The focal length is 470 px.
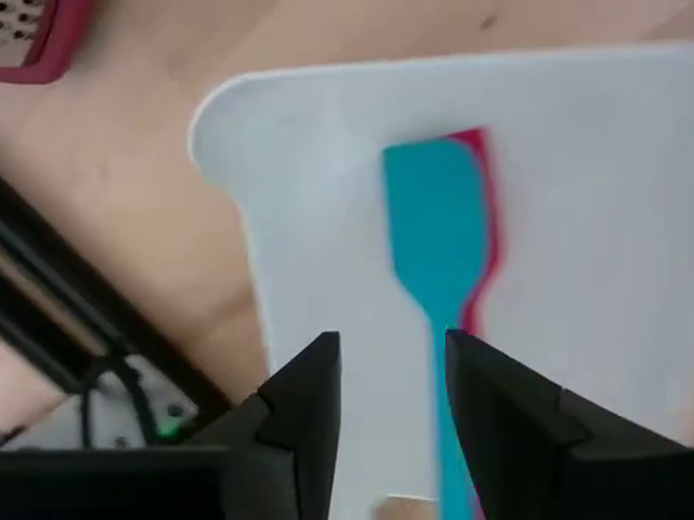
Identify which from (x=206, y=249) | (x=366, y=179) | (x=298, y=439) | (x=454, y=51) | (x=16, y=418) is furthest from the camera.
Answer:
(x=16, y=418)

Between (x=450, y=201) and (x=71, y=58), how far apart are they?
0.15m

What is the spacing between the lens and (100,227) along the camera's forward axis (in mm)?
222

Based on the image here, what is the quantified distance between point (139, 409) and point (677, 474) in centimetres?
24.9

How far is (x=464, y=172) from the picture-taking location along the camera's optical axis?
17.0cm

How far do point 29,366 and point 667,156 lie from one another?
319 mm

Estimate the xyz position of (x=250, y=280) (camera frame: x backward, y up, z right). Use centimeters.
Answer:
(-21.9, -1.0, -4.5)

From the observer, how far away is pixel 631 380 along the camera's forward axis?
0.21m

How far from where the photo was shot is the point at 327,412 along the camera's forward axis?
81 mm

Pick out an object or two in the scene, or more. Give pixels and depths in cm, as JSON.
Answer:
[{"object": "blue spatula", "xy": [440, 230], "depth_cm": 17.7}]

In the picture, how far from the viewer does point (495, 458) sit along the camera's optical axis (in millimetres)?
78

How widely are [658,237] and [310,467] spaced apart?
6.70 inches

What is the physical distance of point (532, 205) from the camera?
183 millimetres

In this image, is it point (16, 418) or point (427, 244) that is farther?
point (16, 418)

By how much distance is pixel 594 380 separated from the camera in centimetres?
21.3

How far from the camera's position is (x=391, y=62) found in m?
0.16

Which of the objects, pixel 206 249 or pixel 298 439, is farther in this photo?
pixel 206 249

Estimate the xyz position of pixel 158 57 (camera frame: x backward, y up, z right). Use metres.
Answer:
(-0.182, 0.079, -0.074)
